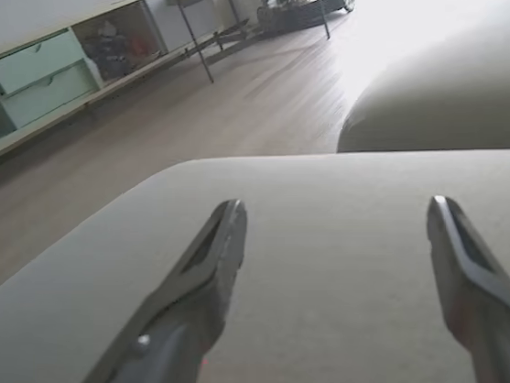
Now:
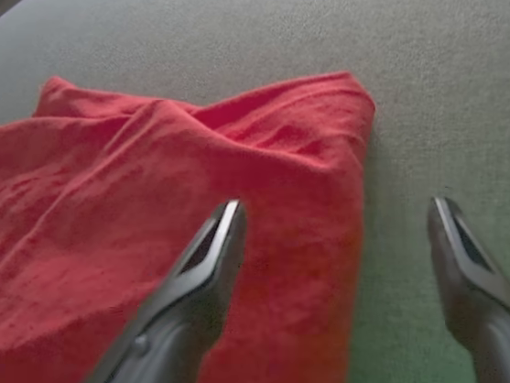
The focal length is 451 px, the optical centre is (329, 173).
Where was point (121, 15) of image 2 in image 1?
[249, 271]
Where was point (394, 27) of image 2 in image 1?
out of view
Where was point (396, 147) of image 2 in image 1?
out of view
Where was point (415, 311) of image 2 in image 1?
out of view
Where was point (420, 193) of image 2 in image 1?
out of view
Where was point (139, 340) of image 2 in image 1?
on the gripper
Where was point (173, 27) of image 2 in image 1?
[302, 320]
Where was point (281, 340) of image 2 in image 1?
out of view
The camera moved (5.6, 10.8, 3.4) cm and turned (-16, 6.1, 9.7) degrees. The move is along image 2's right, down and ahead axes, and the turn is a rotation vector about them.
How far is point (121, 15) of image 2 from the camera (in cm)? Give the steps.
In image 1: (249, 271)
Lens distortion: small
With the camera's turn undone = (249, 271) rotated by (16, -6.1, -9.7) degrees = (208, 161)
Shift in y = 161 − 15 = 146 px
Pixels from centre = 161 − 173 = -12 px
Depth = (focal length × move down − pixels from centre × move ahead) / shift = (451 × 10.8 − (-12) × 3.4) / 146 = (4870.8 − (-40.8)) / 146 = 4911.6 / 146 = 33.6 cm
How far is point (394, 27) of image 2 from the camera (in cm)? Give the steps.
In image 1: out of view, so can't triangulate
Estimated depth ≈ 20.2 cm
